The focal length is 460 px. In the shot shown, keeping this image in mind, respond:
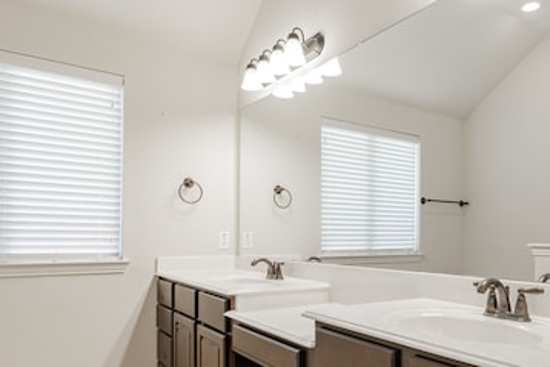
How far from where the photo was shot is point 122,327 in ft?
9.69

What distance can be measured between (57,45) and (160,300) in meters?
1.58

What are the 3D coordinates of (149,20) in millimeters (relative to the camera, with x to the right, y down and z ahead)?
(-722, -966, 3110)

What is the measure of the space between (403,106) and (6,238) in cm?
225

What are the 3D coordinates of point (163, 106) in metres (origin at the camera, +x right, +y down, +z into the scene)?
(-0.68, -0.47, 3.18)

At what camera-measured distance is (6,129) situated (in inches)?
112

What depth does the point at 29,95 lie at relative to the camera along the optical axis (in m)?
2.91

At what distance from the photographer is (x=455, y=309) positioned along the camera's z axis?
4.66 ft

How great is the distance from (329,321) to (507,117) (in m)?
0.90

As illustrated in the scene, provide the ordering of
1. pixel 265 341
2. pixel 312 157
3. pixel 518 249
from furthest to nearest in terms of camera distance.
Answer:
pixel 312 157 > pixel 265 341 > pixel 518 249

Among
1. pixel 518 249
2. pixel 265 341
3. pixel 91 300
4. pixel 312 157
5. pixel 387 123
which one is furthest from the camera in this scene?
pixel 91 300

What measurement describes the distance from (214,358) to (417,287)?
100 centimetres

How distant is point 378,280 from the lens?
1.97m

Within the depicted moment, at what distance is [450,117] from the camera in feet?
5.51

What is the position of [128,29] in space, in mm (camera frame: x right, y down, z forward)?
(-850, -909, 3125)

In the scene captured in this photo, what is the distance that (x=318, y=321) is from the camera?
1343 mm

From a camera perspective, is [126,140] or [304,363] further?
[126,140]

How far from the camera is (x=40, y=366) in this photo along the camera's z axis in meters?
2.76

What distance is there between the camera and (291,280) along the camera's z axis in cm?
258

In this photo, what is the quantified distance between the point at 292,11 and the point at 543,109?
1851 millimetres

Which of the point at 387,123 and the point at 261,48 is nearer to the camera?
the point at 387,123

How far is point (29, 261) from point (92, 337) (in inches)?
21.8

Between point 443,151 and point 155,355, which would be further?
point 155,355
